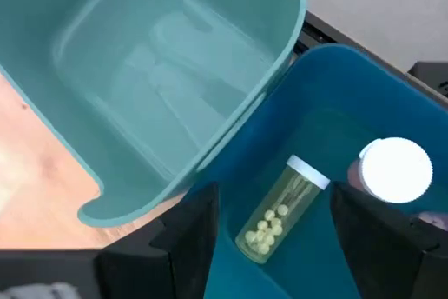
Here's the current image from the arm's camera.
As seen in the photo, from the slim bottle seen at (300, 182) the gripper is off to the left.
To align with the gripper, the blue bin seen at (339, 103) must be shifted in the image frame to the left.
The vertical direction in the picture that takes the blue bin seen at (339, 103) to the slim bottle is down.
